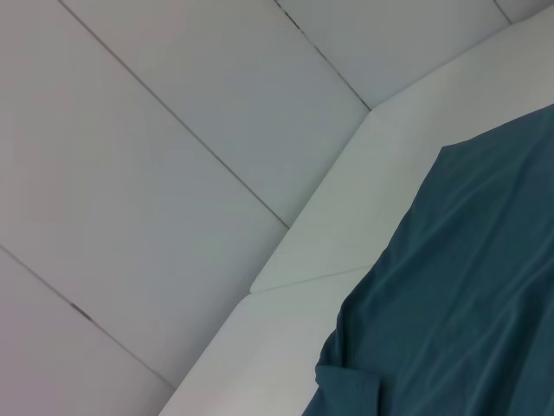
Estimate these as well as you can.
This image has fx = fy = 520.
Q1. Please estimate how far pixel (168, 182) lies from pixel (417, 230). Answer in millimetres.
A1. 532

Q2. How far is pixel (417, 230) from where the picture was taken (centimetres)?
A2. 66.1

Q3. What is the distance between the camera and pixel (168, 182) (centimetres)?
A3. 101.4

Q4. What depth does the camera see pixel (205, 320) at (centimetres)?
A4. 101.2

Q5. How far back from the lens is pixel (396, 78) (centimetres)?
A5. 120.8

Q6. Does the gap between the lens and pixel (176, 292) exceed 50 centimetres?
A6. yes

